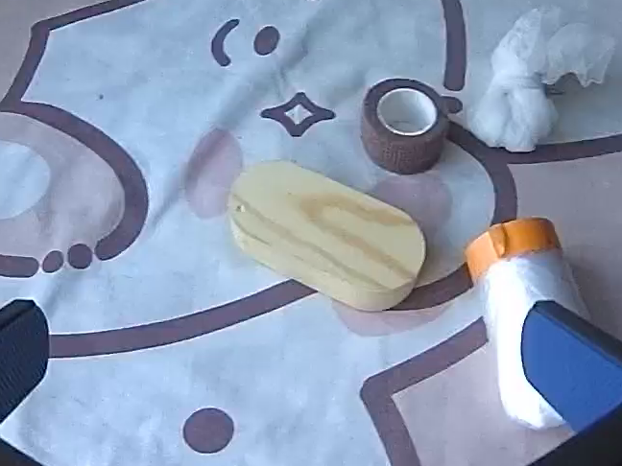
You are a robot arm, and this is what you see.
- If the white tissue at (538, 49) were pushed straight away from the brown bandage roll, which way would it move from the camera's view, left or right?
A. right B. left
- A
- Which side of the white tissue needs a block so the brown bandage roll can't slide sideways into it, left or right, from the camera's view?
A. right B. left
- B
